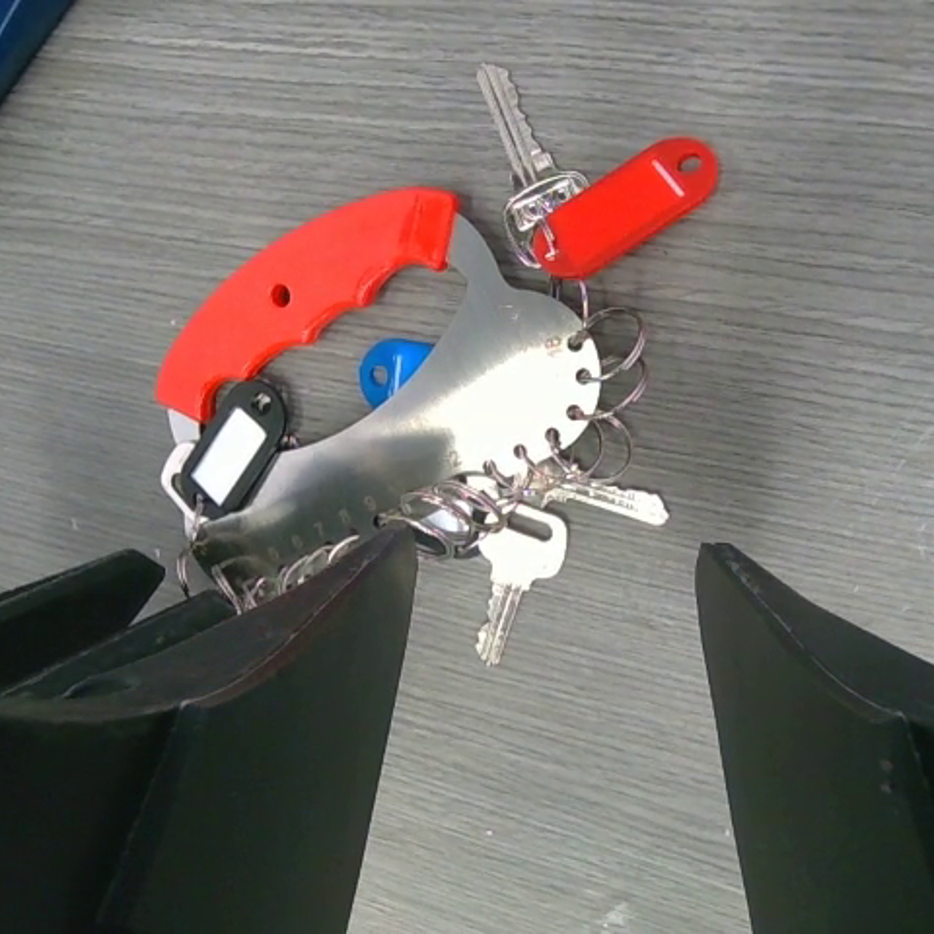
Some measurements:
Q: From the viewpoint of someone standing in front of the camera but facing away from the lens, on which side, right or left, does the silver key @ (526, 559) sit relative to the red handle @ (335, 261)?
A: right
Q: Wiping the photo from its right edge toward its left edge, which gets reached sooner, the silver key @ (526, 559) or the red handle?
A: the silver key
